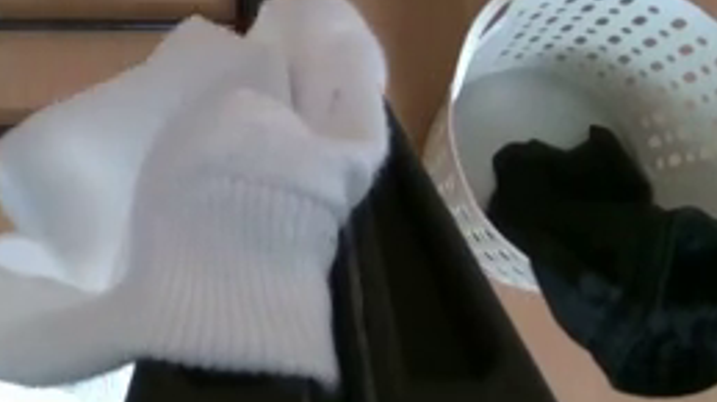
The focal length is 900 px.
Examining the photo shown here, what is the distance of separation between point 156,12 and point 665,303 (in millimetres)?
815

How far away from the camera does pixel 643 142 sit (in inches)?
54.02

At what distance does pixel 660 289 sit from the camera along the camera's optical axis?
1033mm

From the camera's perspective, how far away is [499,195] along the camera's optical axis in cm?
132.6

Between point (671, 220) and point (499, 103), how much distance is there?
40.1cm

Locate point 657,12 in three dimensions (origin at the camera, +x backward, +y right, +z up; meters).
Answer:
(-1.170, 0.371, 0.237)

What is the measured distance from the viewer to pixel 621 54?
1291mm

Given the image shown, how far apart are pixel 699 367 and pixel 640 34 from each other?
1.415 feet

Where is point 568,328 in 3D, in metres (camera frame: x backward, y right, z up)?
(-1.056, 0.231, -0.141)

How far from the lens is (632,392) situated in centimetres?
106.5

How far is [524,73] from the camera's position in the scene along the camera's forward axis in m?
1.406

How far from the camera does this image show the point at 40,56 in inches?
51.45

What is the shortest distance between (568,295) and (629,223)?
0.121 metres

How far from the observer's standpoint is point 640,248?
1060mm

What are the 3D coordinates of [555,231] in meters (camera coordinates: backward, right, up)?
(-1.128, 0.233, -0.035)

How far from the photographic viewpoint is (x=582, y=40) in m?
1.295
